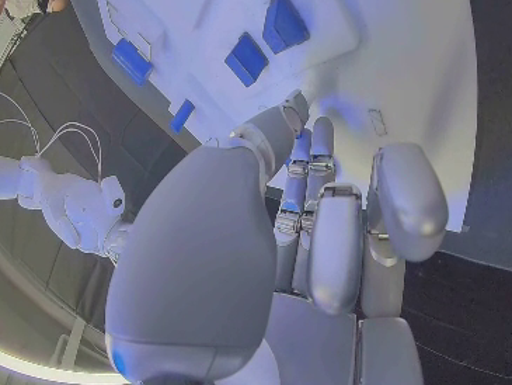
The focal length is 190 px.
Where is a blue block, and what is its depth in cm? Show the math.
Pixel: (284, 25)
Endpoints: (269, 6), (293, 46)
Size in the image = √((293 - 269)² + (46 - 6)²) = 47 px
True size ≈ 2.0 cm
Depth = focal length · true size / size in the image = 190 · 2.0 / 47 = 8.1 cm
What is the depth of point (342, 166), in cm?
16.4
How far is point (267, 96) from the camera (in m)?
0.16
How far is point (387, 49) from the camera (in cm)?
7.4
